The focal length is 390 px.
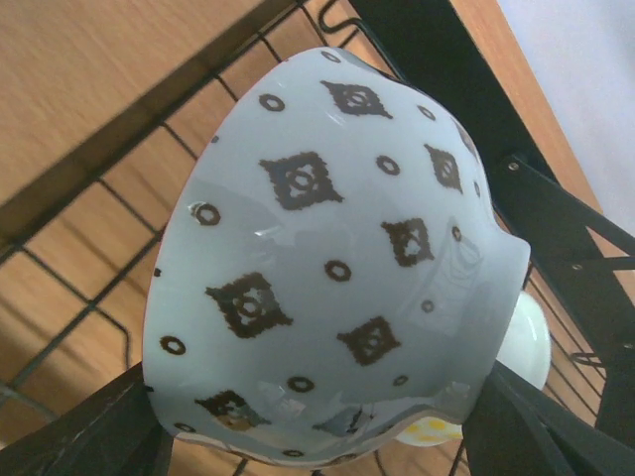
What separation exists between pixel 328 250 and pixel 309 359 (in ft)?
0.06

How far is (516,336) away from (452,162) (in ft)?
0.53

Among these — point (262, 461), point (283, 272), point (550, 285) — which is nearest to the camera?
point (283, 272)

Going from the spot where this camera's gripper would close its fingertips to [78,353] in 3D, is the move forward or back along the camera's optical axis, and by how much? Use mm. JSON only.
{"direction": "forward", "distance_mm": 64}

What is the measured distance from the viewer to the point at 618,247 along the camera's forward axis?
9.29 inches

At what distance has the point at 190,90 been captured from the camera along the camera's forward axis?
16.7 centimetres

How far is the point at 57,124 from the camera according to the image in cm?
16.5

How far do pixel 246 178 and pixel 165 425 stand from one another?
0.06 metres

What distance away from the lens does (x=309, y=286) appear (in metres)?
0.06

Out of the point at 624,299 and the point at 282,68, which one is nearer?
the point at 282,68

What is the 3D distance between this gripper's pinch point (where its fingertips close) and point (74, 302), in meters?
0.12

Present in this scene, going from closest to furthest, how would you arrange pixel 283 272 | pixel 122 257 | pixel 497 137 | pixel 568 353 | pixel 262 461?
1. pixel 283 272
2. pixel 262 461
3. pixel 122 257
4. pixel 497 137
5. pixel 568 353

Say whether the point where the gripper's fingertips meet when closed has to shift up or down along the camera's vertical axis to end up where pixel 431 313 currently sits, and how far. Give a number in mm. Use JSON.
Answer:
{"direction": "up", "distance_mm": 20}

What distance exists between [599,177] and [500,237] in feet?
1.40

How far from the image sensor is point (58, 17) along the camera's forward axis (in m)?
0.17

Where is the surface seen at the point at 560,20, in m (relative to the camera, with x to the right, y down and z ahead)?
(0.221, -0.194, 0.348)

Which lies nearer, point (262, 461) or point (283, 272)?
point (283, 272)

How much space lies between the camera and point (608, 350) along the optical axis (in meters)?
0.32

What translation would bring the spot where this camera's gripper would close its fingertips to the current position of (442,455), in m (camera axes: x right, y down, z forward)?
(0.085, 0.114, 0.164)

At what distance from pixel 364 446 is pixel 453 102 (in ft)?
0.71

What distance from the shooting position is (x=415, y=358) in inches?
2.84

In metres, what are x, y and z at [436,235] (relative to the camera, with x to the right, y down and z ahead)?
(0.022, 0.000, 0.069)

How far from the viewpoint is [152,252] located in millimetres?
178

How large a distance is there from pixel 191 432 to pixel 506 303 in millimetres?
69

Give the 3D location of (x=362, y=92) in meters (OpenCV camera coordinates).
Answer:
(0.009, -0.028, 0.077)

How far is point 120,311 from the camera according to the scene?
0.17 m

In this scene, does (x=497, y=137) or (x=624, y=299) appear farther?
(x=624, y=299)
